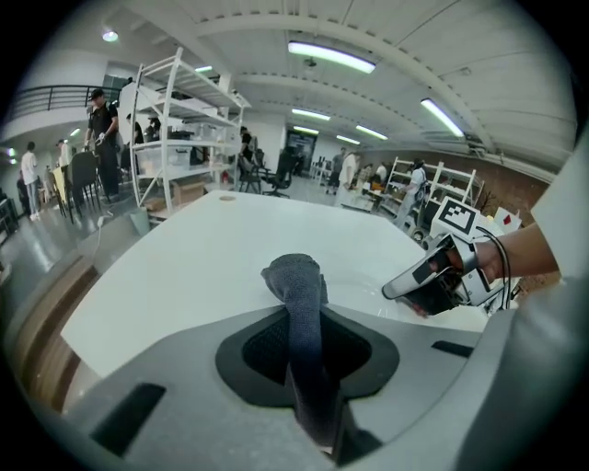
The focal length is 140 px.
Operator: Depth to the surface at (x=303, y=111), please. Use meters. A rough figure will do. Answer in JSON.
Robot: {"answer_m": 3.7}
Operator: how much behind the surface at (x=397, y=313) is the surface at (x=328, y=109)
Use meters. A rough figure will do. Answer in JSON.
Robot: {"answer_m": 3.6}
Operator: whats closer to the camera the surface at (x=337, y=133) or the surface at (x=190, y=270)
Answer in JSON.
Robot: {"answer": "surface at (x=190, y=270)"}
